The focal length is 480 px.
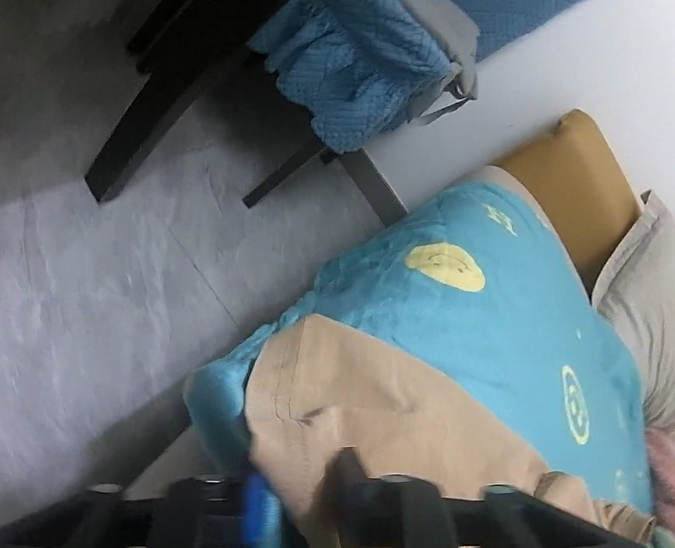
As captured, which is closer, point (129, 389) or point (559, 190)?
point (129, 389)

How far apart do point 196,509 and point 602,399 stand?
621mm

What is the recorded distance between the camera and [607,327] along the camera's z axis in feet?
2.377

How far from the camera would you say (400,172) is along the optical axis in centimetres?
112.1

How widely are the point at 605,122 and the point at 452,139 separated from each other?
13.96 inches

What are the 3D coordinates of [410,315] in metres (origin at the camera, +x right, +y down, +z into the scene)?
(0.046, 0.025, 0.299)

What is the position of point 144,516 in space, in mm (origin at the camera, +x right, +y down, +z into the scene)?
(-39, 48, 81)

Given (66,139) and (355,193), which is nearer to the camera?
(66,139)

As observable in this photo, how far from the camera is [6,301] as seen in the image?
0.457 meters

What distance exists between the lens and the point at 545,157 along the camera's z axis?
0.846 metres

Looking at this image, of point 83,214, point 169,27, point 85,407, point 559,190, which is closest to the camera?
point 85,407

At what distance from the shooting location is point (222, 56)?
1.552 feet

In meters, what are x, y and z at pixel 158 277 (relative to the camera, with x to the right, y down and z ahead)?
(-0.250, 0.000, 0.640)

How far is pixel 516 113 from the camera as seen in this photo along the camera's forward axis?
0.965 meters

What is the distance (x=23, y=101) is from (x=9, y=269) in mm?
293

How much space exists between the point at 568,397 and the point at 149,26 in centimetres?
88.6

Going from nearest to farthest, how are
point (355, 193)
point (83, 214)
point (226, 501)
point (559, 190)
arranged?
point (226, 501), point (83, 214), point (559, 190), point (355, 193)

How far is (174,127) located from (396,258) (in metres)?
0.598

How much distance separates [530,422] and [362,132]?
20.73 inches

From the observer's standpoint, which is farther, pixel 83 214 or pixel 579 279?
pixel 579 279

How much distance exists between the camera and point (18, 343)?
1.470 feet

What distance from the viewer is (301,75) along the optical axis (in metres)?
0.689

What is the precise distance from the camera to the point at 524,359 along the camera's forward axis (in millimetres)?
355
